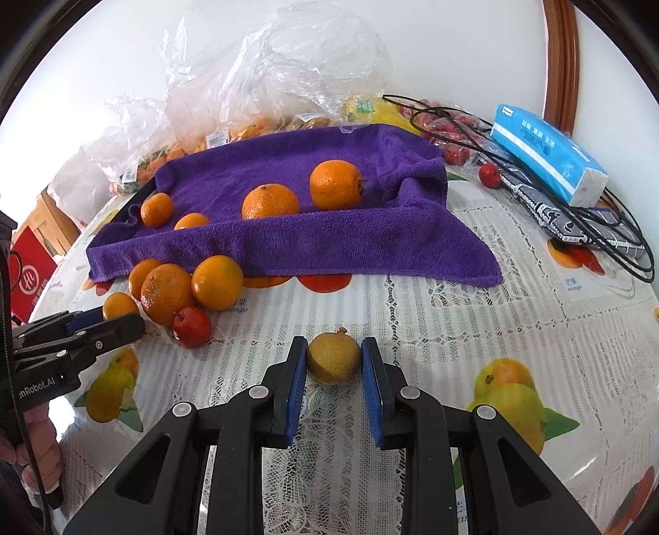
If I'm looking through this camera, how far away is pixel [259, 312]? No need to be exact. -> 149 mm.
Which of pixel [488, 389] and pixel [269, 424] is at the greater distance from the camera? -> Pixel [488, 389].
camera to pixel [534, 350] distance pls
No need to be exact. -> 108 mm.
